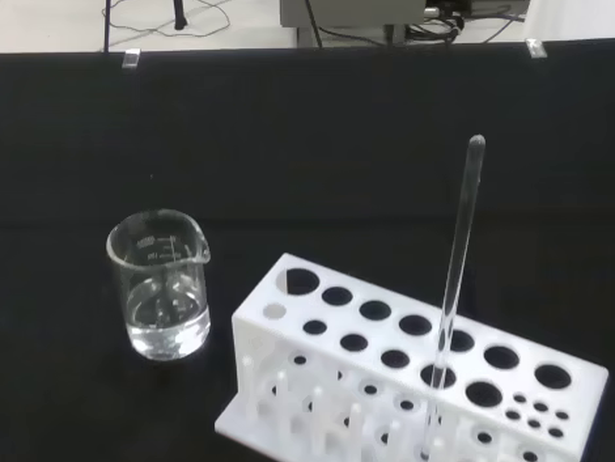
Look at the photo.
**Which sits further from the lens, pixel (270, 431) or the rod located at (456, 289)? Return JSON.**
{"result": "pixel (270, 431)"}

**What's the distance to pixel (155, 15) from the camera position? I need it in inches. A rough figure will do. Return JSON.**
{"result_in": 110}

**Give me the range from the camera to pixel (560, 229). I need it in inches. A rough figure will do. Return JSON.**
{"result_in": 29}

